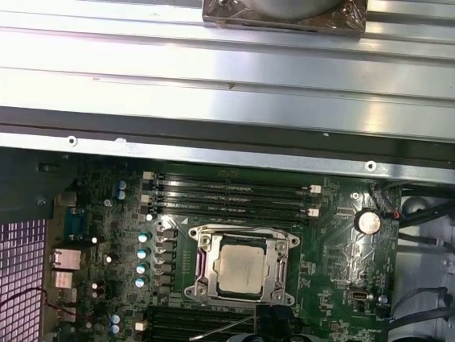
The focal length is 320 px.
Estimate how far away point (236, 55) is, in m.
0.32
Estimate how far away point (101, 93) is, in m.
0.32
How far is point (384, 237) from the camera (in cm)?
30.0
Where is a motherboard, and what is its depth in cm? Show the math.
Position in the image: (187, 245)
Edge pixels: (71, 268), (391, 293)
Size in the image = √((391 - 71)² + (293 - 268)²) = 321 px
Physical size ≈ 29.2 cm
Distance from the camera = focal length · physical size / size in the image = 320 · 29.2 / 321 = 29.1 cm
